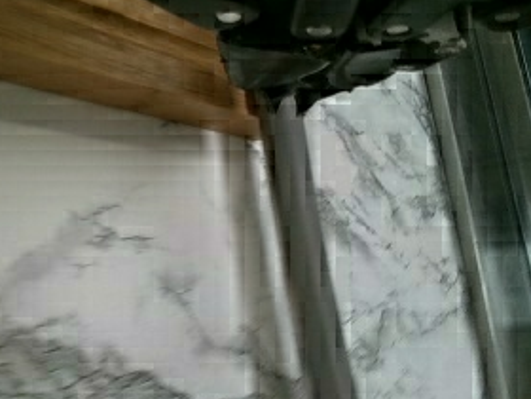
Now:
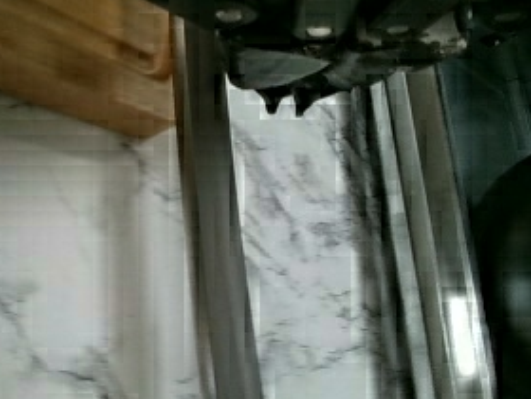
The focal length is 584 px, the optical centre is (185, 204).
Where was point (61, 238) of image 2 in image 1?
[212, 234]
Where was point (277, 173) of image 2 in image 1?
[375, 154]
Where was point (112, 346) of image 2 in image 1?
[260, 323]
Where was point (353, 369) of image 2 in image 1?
[455, 330]
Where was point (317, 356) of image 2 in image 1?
[424, 321]
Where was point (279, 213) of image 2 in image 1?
[380, 192]
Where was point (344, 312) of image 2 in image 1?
[443, 278]
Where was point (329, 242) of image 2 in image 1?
[425, 214]
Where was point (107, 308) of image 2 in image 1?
[252, 291]
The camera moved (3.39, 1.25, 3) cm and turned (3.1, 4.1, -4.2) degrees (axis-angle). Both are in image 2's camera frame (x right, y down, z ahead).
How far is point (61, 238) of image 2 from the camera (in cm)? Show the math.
In image 1: (212, 234)
Lens distortion: small
With the camera's turn undone = (212, 234) rotated by (-3.1, -4.1, 4.2) degrees = (167, 266)
Shift in x = 167 − 61 = 106 px
Pixels from centre = 167 − 185 = -18 px
Depth = (focal length × move right − pixels from centre × move ahead) ÷ shift = (584 × 3.39 − (-18) × 3) ÷ 106 = (1979.76 − (-54)) ÷ 106 = 2033.76 ÷ 106 = 19.2 cm
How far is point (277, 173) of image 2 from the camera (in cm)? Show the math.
In image 1: (375, 154)
Lens distortion: small
With the camera's turn undone = (375, 154) rotated by (-3.1, -4.1, 4.2) degrees = (331, 199)
Shift in x = 331 − 277 = 54 px
Pixels from centre = 331 − 185 = 146 px
Depth = (focal length × move right − pixels from centre × move ahead) ÷ shift = (584 × 3.39 − 146 × 3) ÷ 54 = (1979.76 − 438) ÷ 54 = 1541.76 ÷ 54 = 28.6 cm
